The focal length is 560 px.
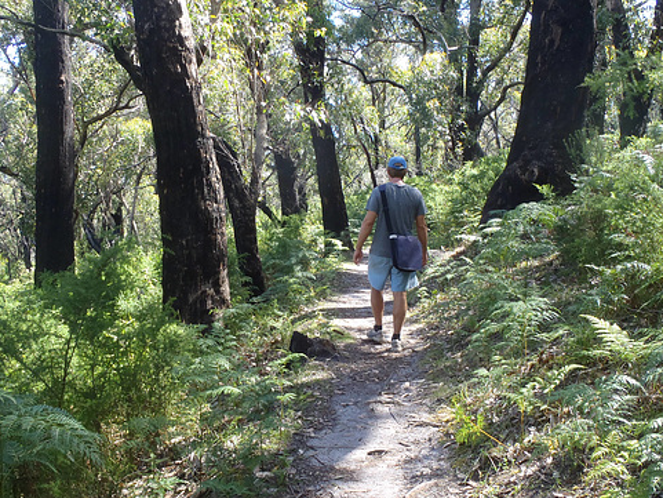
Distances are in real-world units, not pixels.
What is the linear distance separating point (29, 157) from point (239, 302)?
16.5 meters

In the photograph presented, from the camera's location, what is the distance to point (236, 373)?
4.19 m

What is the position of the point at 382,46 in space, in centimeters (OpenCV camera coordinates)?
(268, -1063, 2916)

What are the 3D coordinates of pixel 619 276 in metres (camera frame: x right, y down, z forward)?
(2.23, 0.21, 4.26)

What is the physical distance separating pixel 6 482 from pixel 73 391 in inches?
36.1

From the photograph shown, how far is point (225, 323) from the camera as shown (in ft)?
22.1

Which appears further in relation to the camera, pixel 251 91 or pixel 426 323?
pixel 251 91

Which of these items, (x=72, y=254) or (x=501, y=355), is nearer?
(x=501, y=355)

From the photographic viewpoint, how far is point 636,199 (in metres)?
4.70

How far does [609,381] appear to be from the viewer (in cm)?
301

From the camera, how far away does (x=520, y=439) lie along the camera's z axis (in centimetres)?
335

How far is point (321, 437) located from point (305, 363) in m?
1.54

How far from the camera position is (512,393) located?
11.9 ft

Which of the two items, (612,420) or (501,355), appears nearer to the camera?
(612,420)

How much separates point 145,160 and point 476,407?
2389 cm

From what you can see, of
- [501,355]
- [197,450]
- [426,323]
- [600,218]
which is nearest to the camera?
[197,450]

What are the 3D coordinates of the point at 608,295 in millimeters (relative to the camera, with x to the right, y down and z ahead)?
(2173, 367, 4330)

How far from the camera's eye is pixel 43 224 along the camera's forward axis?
32.4 ft

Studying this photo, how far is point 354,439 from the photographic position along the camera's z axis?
13.7 ft

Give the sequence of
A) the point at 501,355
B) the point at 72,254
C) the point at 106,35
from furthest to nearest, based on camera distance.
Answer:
the point at 72,254 → the point at 106,35 → the point at 501,355

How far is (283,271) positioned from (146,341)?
614cm

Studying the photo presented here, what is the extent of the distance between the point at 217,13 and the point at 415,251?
16.3 ft

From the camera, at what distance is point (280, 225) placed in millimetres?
14082
